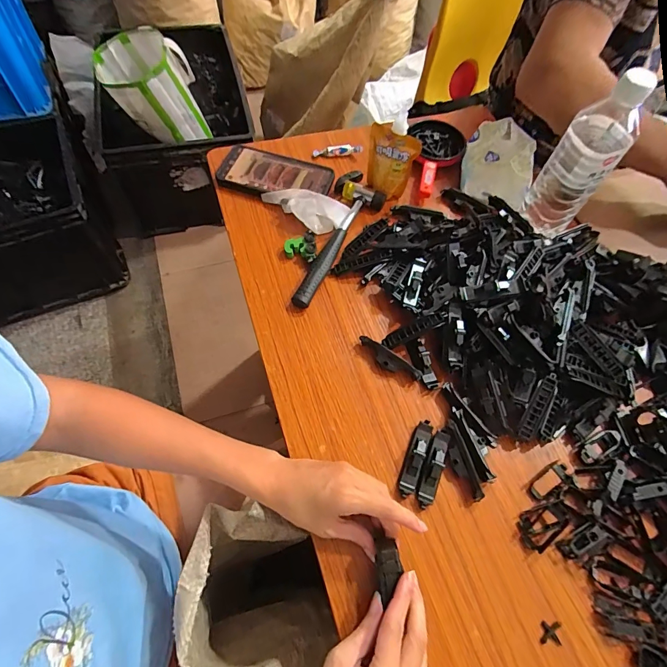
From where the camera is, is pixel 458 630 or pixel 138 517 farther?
pixel 138 517

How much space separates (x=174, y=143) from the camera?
3.611ft

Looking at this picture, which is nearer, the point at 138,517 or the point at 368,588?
the point at 368,588

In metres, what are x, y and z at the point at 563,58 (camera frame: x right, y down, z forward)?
(0.289, -0.344, 0.492)

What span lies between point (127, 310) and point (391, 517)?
114.7 cm

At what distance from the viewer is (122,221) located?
129.1cm

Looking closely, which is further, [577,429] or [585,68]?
[585,68]

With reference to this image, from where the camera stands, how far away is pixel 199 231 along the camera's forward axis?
1.356 m

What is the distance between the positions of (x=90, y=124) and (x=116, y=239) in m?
0.559

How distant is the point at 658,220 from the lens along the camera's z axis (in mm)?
603

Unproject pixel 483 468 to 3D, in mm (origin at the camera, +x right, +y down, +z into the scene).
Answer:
(154, 140, 390)

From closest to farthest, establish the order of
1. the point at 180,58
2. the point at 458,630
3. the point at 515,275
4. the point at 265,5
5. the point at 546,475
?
1. the point at 458,630
2. the point at 546,475
3. the point at 515,275
4. the point at 180,58
5. the point at 265,5

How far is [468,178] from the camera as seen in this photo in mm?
580

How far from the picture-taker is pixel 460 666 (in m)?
0.318

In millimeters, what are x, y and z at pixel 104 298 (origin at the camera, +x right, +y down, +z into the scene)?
(-729, -109, 1235)

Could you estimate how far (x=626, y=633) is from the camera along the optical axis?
0.334 metres

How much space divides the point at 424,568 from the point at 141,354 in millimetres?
1032

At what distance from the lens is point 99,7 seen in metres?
1.592

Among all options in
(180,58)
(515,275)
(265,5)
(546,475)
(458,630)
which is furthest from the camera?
(265,5)

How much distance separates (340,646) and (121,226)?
4.509 feet

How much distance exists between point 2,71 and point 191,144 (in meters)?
0.536

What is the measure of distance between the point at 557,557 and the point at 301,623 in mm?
292

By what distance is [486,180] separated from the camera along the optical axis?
22.36 inches
